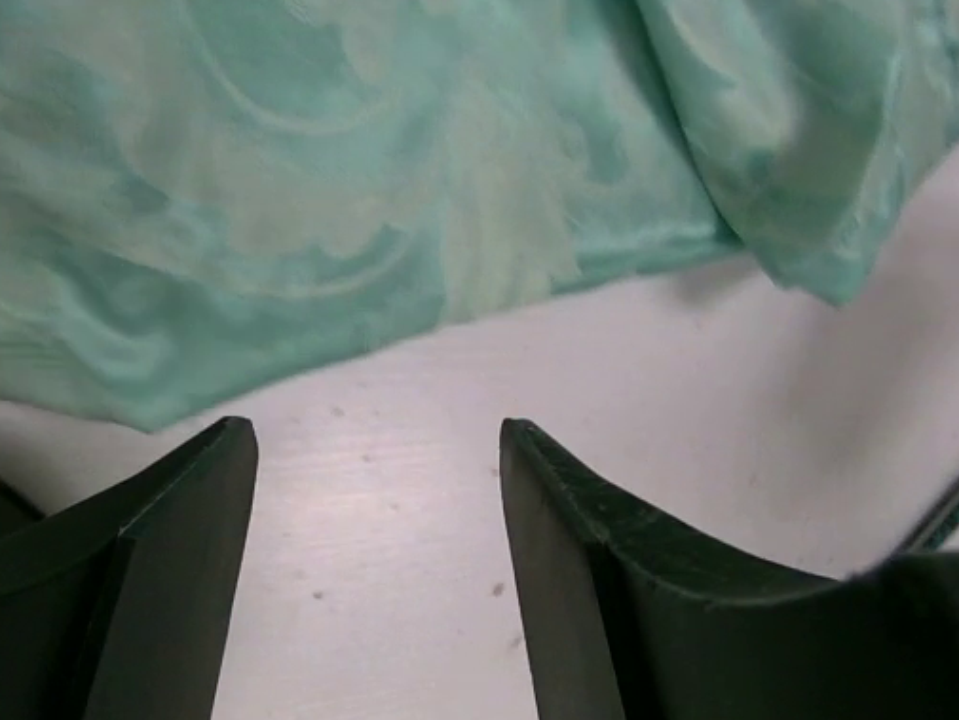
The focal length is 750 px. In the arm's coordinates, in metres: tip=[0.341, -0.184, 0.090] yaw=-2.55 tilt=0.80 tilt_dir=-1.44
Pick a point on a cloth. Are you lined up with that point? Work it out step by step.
Cloth: at (251, 135)
Spot straight below the gripper: (293, 375)
Error right in the image: about -0.006 m
Error up in the image: about 0.063 m
Image right, in the arm's axes = (cos(yaw), sin(yaw)) = (cos(-2.55), sin(-2.55)) = (-0.830, -0.558)
Image up, in the arm's axes = (-sin(yaw), cos(yaw)) = (0.558, -0.830)
Move = error right * image right + error up * image up = -0.006 * (-0.830, -0.558) + 0.063 * (0.558, -0.830) = (0.040, -0.049) m
Target = tip + move = (0.341, -0.184) + (0.040, -0.049) = (0.381, -0.233) m
Length of the move = sqrt(0.040^2 + (-0.049)^2) = 0.063 m
Lined up (within 0.02 m)? 0.063 >= 0.02, so no
